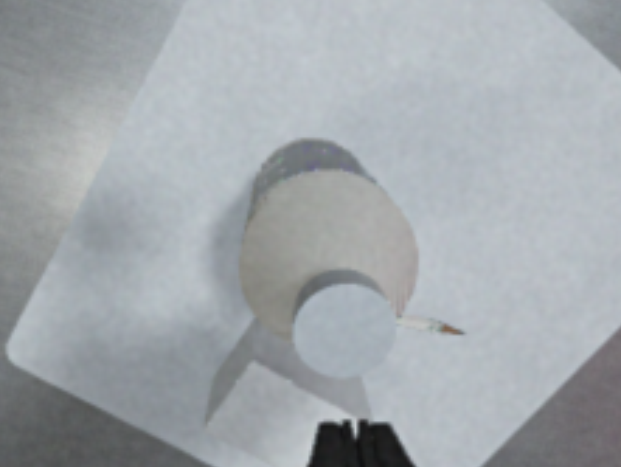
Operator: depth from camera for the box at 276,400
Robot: 30.0 centimeters.
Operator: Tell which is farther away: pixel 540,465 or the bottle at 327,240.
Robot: Pixel 540,465.
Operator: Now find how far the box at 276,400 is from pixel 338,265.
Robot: 15.1 centimeters.
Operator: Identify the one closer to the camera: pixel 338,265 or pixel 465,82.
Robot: Pixel 338,265.
